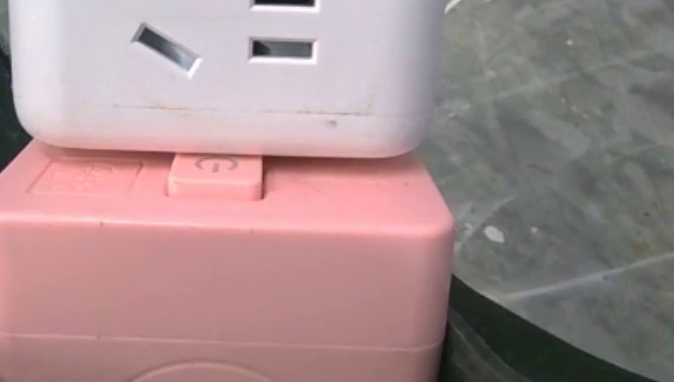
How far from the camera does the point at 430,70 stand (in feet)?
0.309

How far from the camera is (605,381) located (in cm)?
7.7

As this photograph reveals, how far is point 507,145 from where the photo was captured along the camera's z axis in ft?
0.990

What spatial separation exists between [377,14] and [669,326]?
244 millimetres

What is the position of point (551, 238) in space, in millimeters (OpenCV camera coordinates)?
(84, 18, 298)

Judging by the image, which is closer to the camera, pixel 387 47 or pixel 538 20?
pixel 387 47

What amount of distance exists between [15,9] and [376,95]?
46 millimetres

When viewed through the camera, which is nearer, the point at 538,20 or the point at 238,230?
the point at 238,230

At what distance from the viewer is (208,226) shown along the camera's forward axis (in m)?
0.084

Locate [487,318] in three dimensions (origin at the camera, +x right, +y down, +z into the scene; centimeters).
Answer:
(1.9, 1.7, 9.9)

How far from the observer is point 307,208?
0.089 metres

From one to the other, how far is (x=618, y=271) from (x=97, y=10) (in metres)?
0.255

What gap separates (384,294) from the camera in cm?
8.8

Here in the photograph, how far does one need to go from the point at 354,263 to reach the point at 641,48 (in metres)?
0.240

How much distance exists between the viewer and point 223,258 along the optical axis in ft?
0.279

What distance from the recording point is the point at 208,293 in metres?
0.086

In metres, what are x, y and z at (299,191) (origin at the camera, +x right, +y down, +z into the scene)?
(-0.005, 0.000, 0.092)

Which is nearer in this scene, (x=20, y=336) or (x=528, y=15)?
(x=20, y=336)

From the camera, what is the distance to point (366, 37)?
8.9cm

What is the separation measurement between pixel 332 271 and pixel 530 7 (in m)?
0.241
